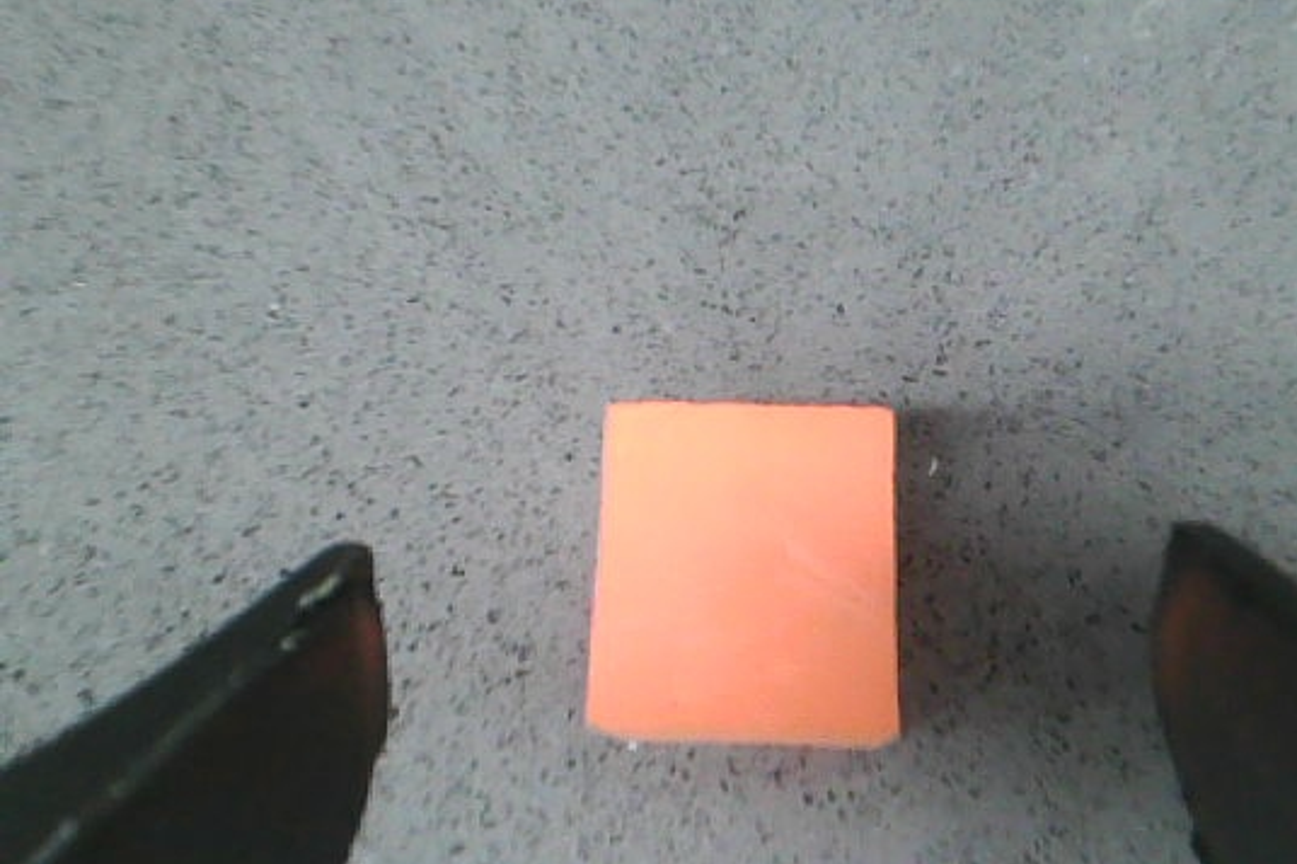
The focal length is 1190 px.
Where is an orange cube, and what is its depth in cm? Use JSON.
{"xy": [746, 569], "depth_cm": 23.2}
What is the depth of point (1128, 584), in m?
0.293
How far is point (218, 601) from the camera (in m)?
0.288
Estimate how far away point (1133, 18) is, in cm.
36.1
